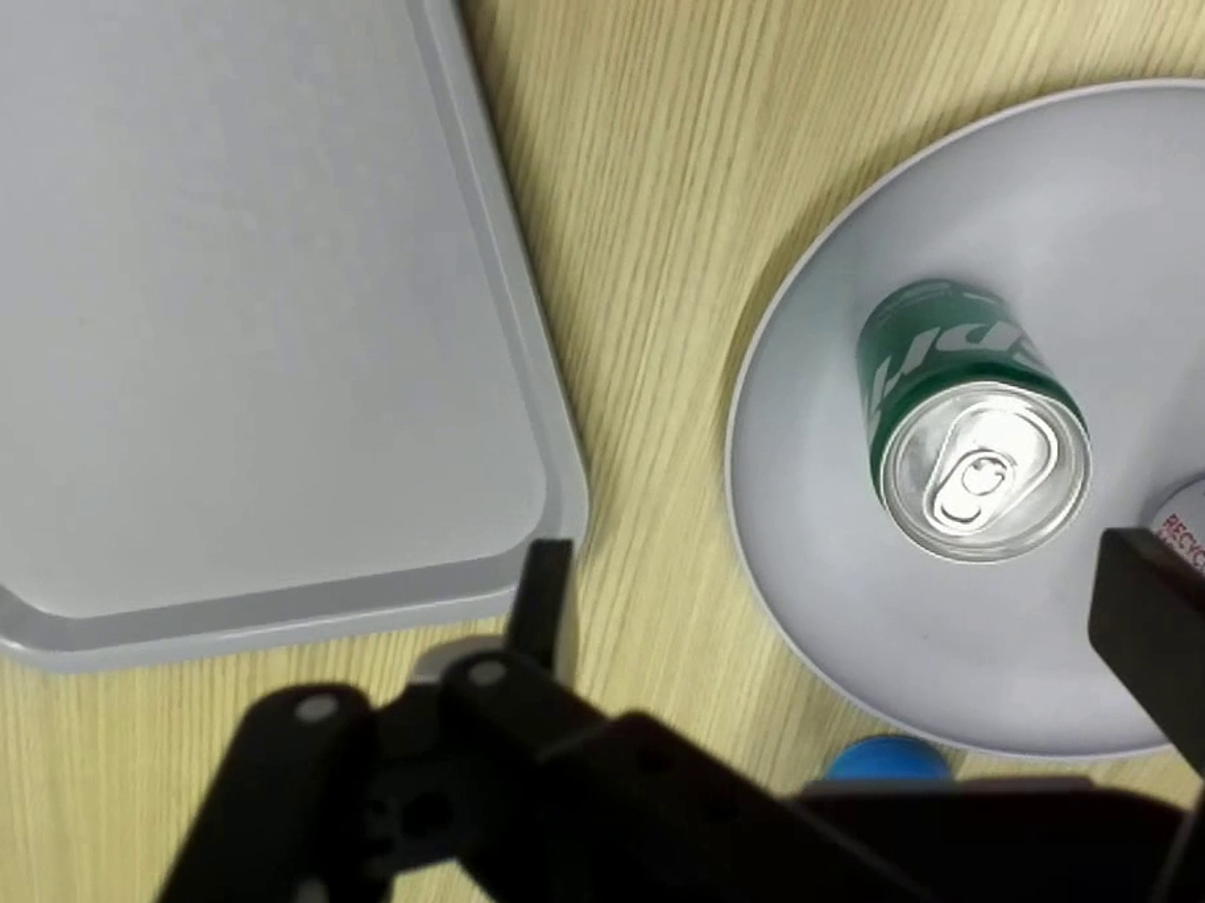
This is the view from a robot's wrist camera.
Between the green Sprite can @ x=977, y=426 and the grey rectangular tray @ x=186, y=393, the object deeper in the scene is the grey rectangular tray.
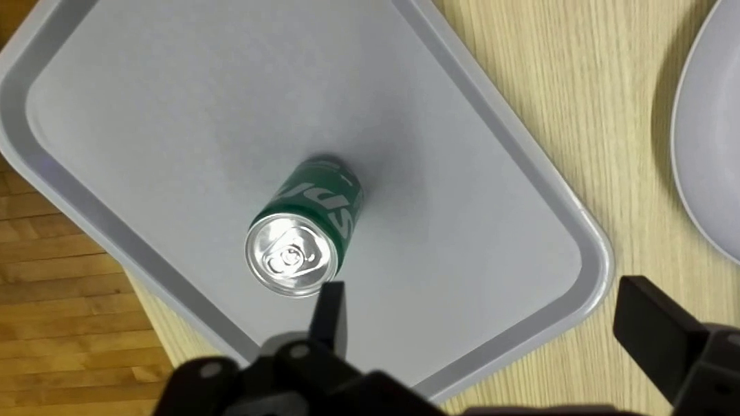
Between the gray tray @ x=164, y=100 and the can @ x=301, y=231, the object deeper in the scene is the gray tray.
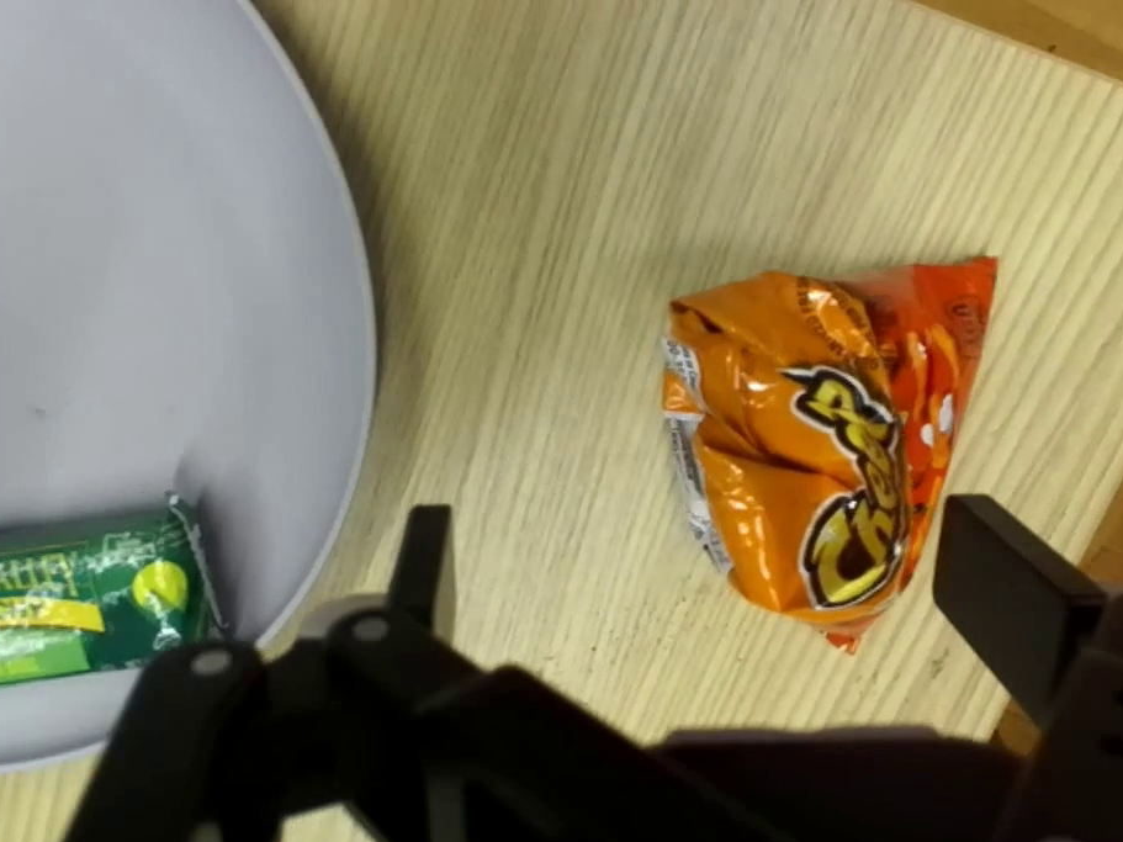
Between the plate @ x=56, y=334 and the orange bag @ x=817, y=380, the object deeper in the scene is the plate.
